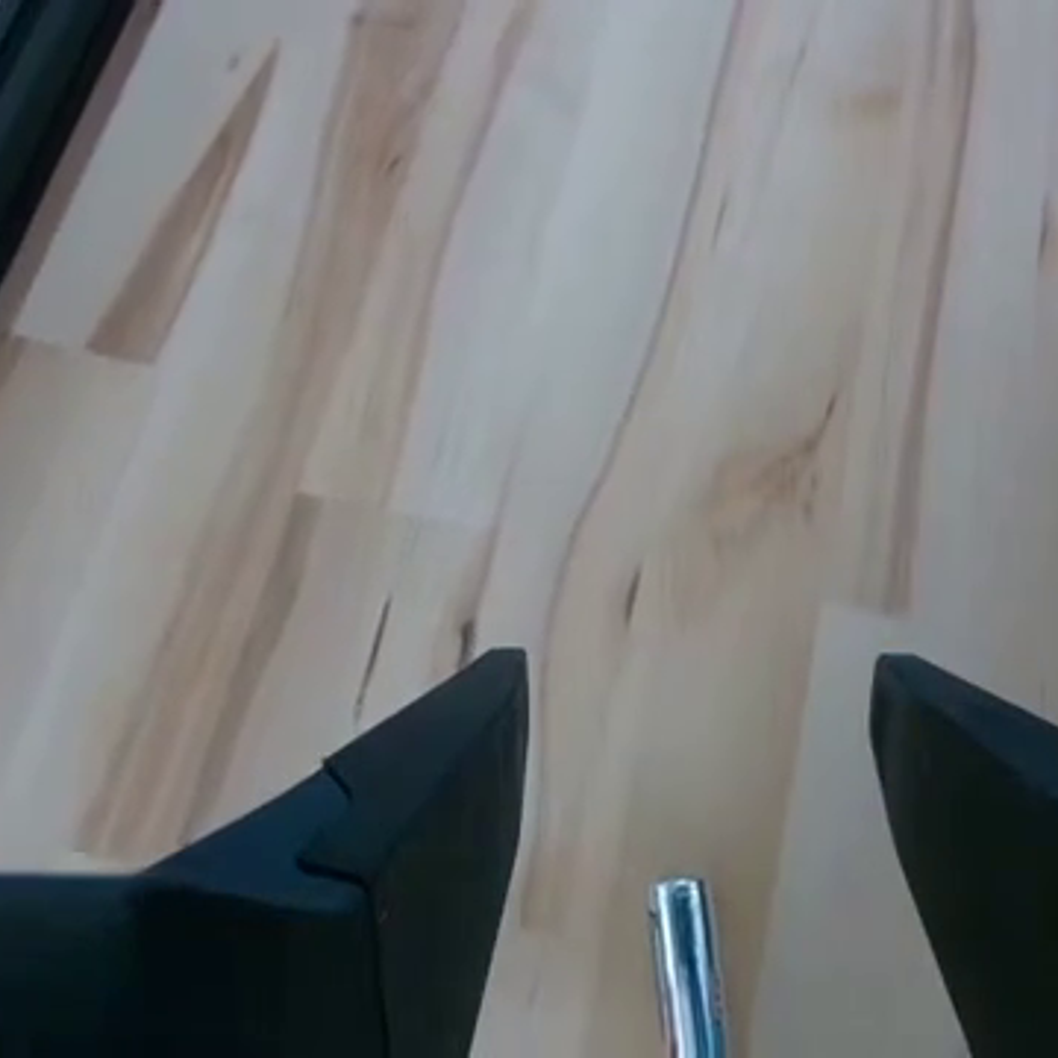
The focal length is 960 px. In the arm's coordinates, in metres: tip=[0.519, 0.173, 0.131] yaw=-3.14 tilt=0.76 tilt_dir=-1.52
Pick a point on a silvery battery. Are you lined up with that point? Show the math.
Silvery battery: at (683, 962)
Spot straight below the gripper: (693, 830)
Gap right in the image ≈ -0.003 m
Gap up in the image ≈ -0.027 m
Image right, in the arm's axes = (cos(yaw), sin(yaw)) = (cos(-3.14), sin(-3.14)) = (-1.000, -0.002)
Image up, in the arm's axes = (-sin(yaw), cos(yaw)) = (0.002, -1.000)
Move = gap right × image right + gap up × image up = -0.003 × (-1.000, -0.002) + (-0.027) × (0.002, -1.000) = (0.003, 0.027) m
Target = tip + move = (0.519, 0.173) + (0.003, 0.027) = (0.522, 0.200) m
Length of the move = √(0.003² + 0.027²) = 0.027 m
Lined up (within 0.02 m)? 0.027 ≥ 0.02, so no
